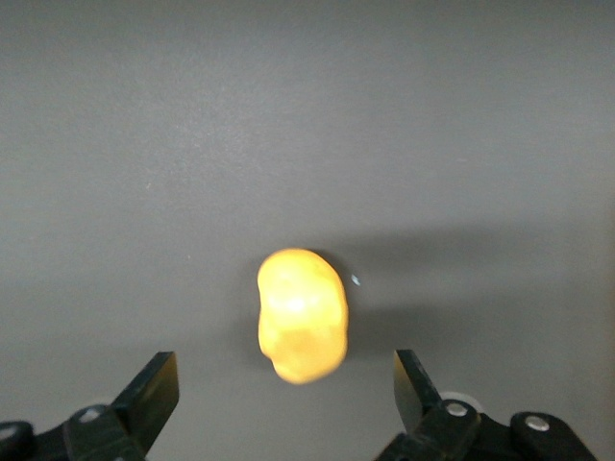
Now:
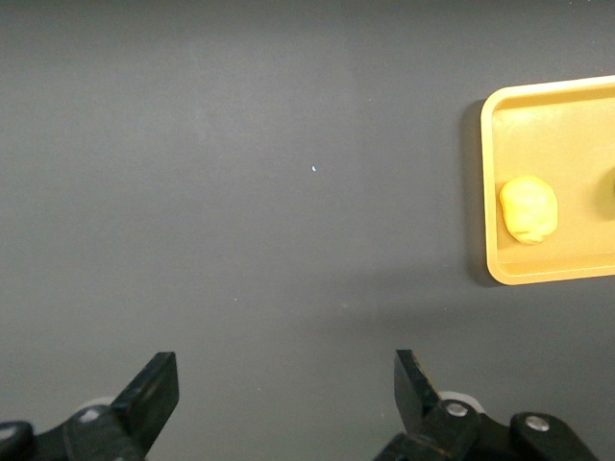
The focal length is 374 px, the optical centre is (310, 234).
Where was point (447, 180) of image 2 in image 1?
[591, 301]
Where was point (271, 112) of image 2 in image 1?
[278, 178]
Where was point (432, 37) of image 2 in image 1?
[581, 45]
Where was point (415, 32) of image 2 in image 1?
[549, 34]
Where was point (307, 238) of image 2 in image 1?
[338, 395]
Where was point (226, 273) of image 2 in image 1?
[196, 448]
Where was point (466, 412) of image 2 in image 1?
on the gripper
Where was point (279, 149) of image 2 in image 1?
[291, 243]
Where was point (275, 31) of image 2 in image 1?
[287, 30]
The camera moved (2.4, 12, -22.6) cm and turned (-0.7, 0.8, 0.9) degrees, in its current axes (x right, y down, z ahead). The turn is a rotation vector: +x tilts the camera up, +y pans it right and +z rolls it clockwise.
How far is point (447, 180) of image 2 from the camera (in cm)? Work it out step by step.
In image 1: (591, 301)
Lens distortion: small
With the camera's turn undone = (591, 301) rotated by (0.7, -0.8, -0.9) degrees = (583, 291)
Disparity in x = 583 - 447 = 136 px
Pixels from centre = 583 - 310 = 273 px
Depth = (focal length * move right - pixels from centre * move ahead) / disparity = (374 * 2.4 - 273 * (-22.6)) / 136 = (897.6 - (-6169.8)) / 136 = 7067.4 / 136 = 52.0 cm
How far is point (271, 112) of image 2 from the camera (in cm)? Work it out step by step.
In image 1: (278, 178)
Lens distortion: small
With the camera's turn undone = (278, 178) rotated by (0.7, -0.8, -0.9) degrees = (272, 174)
Disparity in y = 174 - 112 = 62 px
Pixels from centre = 174 - 234 = -60 px
Depth = (focal length * move down - pixels from centre * move ahead) / disparity = (374 * 12 - (-60) * (-22.6)) / 62 = (4488 - 1356) / 62 = 3132 / 62 = 50.5 cm
